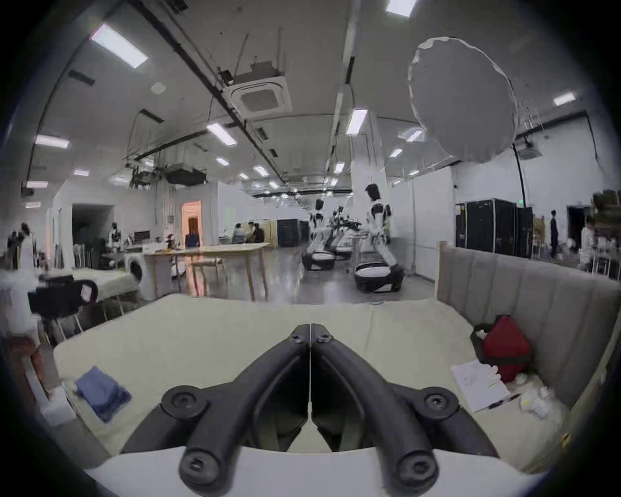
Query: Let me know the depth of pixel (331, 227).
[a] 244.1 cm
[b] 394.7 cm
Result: b
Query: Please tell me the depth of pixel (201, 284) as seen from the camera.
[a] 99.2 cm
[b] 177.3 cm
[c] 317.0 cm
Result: c
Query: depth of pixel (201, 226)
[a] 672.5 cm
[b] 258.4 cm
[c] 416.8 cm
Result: a
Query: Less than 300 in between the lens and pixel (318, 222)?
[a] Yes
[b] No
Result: a
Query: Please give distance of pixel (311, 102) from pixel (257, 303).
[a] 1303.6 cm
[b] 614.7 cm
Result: b
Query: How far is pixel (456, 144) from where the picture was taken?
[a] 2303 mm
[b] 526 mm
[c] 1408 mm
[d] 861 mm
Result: d
